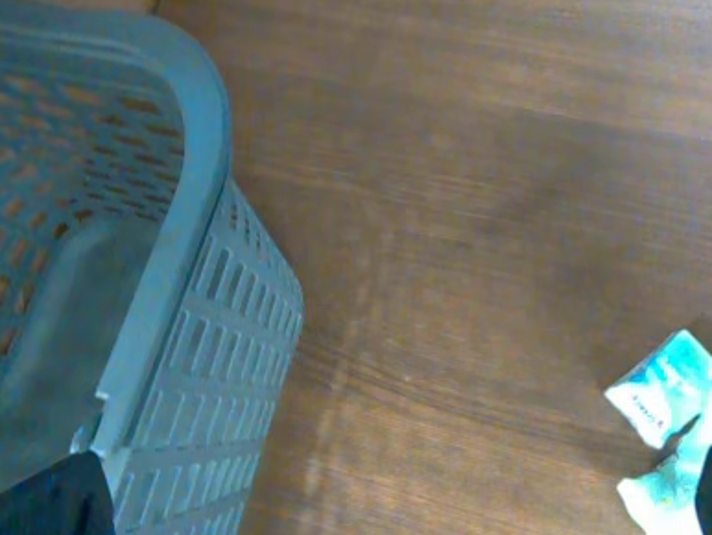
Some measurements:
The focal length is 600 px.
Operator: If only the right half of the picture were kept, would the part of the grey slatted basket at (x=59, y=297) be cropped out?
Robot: Yes.
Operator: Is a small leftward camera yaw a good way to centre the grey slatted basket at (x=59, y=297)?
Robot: Yes.
